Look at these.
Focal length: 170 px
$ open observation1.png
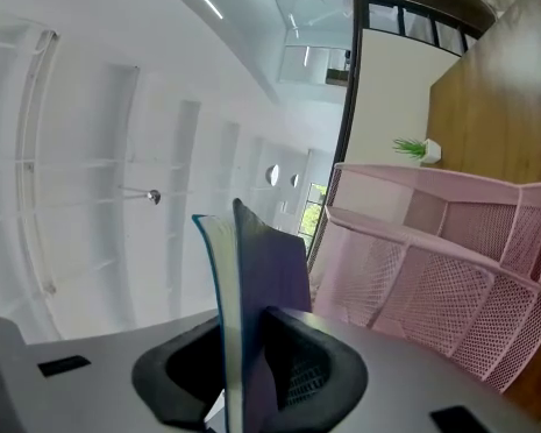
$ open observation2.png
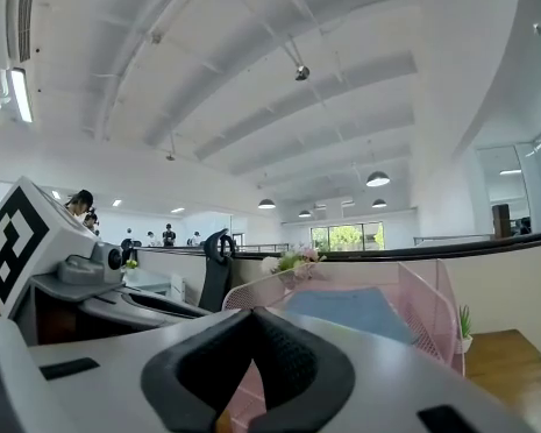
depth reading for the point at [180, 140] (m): 3.84
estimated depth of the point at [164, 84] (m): 2.18
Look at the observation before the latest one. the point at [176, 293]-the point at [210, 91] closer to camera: point at [210, 91]
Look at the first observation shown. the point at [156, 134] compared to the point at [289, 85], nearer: point at [156, 134]
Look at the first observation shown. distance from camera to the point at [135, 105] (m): 1.71
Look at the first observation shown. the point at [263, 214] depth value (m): 6.20
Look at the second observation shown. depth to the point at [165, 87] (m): 2.26
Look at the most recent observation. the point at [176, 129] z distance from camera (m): 3.40
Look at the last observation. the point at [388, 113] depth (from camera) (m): 3.08
